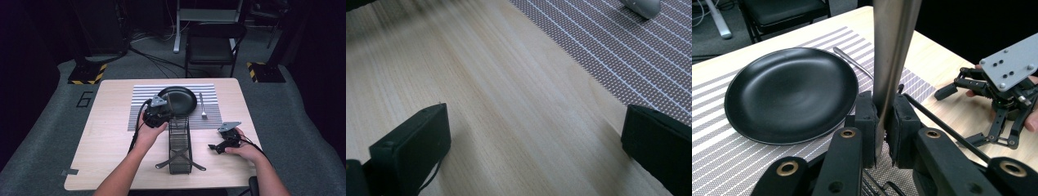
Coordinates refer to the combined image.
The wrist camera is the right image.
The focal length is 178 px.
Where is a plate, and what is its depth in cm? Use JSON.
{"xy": [790, 90], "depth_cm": 31.2}
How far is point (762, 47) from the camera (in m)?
0.389
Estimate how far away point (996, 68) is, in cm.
22.3
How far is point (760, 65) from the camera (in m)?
0.325
